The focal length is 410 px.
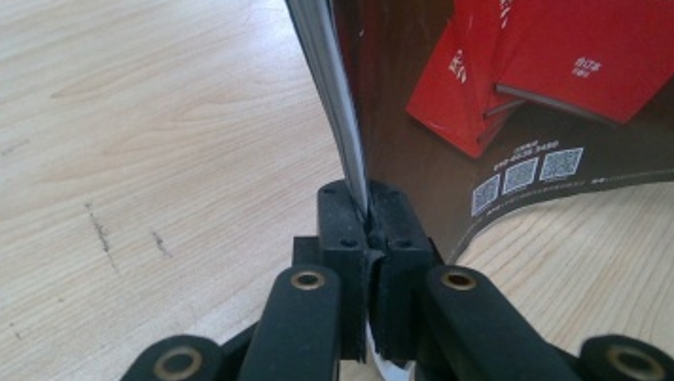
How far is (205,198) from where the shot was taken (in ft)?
0.647

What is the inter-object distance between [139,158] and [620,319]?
23.8 centimetres

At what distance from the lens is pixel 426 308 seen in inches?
2.71

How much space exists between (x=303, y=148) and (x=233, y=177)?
40mm

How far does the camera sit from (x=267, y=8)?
0.283m

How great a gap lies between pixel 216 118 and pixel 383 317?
0.579 ft

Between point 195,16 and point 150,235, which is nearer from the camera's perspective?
point 150,235

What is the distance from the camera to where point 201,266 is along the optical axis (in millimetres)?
179

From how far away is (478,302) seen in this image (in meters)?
0.065

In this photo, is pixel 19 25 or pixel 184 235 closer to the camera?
pixel 184 235

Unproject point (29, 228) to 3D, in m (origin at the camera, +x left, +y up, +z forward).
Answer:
(0.141, -0.017, 0.178)

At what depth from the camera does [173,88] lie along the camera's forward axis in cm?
23.3

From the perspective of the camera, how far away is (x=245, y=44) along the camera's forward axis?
0.260 m

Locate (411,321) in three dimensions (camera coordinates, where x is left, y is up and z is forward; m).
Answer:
(-0.014, -0.025, 0.079)

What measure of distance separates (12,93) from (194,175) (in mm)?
121

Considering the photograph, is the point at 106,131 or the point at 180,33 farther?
the point at 180,33

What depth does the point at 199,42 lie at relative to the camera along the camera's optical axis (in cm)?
25.7

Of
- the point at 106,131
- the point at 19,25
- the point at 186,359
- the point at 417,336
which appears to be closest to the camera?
the point at 186,359

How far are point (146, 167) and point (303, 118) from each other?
0.088 metres

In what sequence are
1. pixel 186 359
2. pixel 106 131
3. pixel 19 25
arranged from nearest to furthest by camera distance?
pixel 186 359 < pixel 106 131 < pixel 19 25

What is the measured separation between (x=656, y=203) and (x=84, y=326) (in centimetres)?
28.0

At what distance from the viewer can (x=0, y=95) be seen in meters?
0.217

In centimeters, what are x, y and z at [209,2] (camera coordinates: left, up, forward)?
(9.0, 13.1, 28.1)
